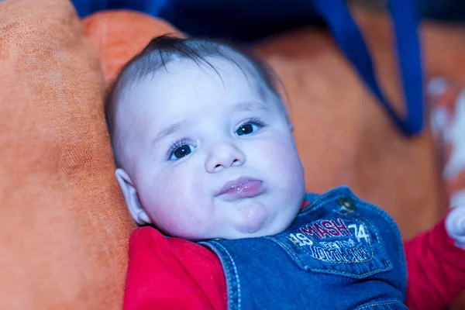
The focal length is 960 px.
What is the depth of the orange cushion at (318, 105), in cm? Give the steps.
Endpoints: (81, 20), (441, 213)
Real size ≈ 32.7 cm
Size in pixels = √((441 − 81)² + (213 − 20)²) = 408 px
Distance from the camera = focal length × real size ÷ size in pixels = 960 × 32.7 ÷ 408 = 76.9 cm
